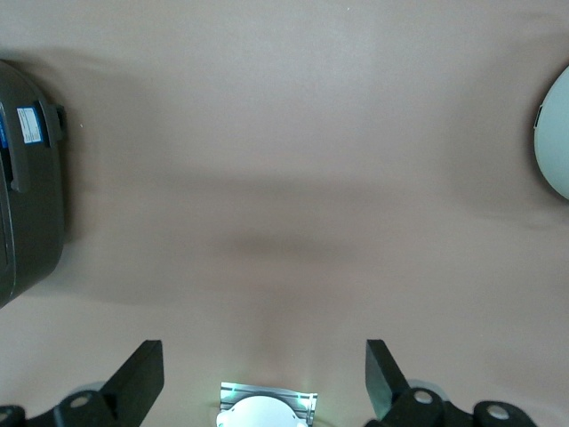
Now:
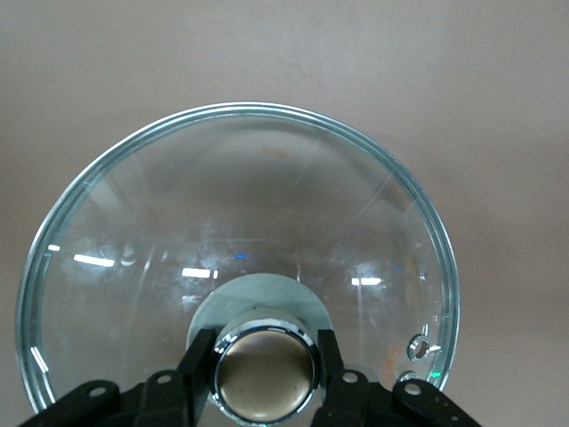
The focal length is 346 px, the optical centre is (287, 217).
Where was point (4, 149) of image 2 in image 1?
[168, 128]
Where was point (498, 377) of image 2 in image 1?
[413, 243]
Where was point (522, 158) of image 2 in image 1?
[411, 125]
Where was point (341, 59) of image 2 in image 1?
[323, 82]
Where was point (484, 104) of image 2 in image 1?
[390, 100]
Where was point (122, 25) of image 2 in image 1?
[225, 71]
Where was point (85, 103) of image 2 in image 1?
[207, 106]
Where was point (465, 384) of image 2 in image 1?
[396, 247]
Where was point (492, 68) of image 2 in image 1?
[392, 84]
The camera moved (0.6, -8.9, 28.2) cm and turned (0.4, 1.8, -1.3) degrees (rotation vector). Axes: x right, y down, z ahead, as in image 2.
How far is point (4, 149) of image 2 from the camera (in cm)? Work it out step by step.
Same point in image 1: (168, 128)
Lens distortion: small
Corrected for the turn = (168, 128) rotated by (-0.4, -1.8, 1.3) degrees = (158, 127)
Shift in x = 158 - 4 = 154 px
Pixels from centre = 158 - 287 = -129 px
Depth = (focal length × move right - pixels from centre × move ahead) / shift = (346 × 0.6 - (-129) × 28.2) / 154 = (207.6 - (-3637.8)) / 154 = 3845.4 / 154 = 25.0 cm
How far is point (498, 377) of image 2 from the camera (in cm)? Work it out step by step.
Same point in image 1: (413, 243)
Lens distortion: small
Corrected for the turn = (413, 243) rotated by (-0.4, -1.8, 1.3) degrees = (400, 248)
Shift in y = 248 - 377 = -129 px
Pixels from centre = 248 - 217 = 31 px
Depth = (focal length × move down - pixels from centre × move ahead) / shift = (346 × (-8.9) - 31 × 28.2) / (-129) = (-3079.4 - 874.2) / (-129) = -3953.6 / (-129) = 30.6 cm
